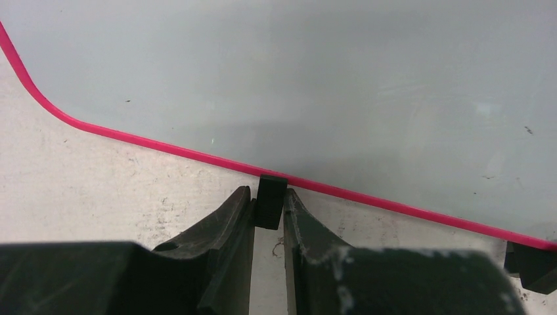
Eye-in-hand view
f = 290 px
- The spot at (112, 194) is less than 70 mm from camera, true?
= nope
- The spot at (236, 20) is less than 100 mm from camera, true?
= nope
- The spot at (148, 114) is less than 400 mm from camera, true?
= yep
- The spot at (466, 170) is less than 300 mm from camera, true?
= yep
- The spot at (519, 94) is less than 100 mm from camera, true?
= nope
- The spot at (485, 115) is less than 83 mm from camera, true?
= nope
